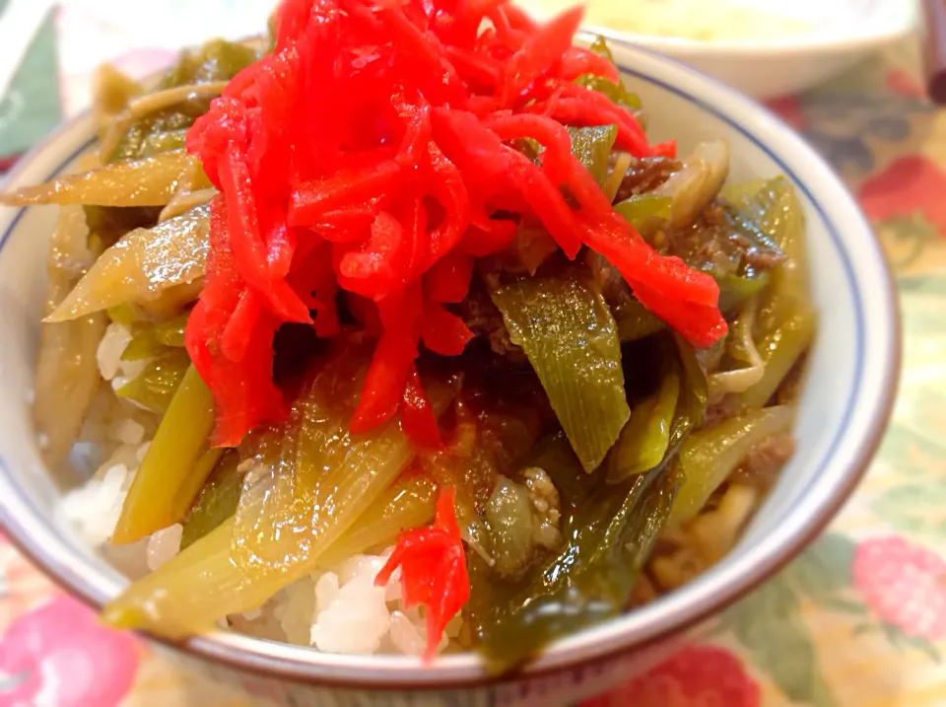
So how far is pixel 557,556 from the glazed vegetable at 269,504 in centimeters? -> About 3.7 cm.
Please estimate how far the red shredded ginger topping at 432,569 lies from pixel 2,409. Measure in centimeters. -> About 6.5 cm.
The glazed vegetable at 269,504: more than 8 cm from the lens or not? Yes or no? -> Yes.
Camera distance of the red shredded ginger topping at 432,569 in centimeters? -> About 15.3 cm.
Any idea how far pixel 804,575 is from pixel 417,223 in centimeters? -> About 8.8 cm.
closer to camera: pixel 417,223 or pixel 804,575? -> Pixel 417,223.
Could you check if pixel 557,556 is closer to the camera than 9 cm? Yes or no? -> No.
